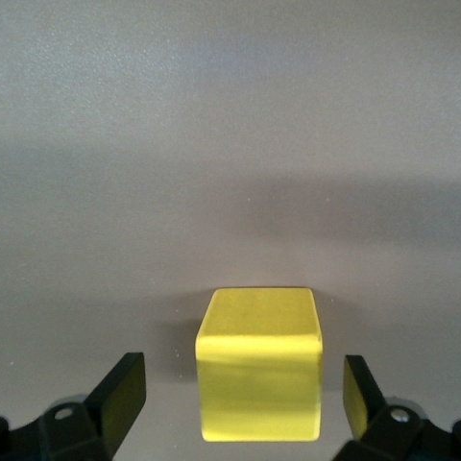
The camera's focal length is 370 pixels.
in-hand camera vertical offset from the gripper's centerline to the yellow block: 18 millimeters up
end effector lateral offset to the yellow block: 5 millimeters right
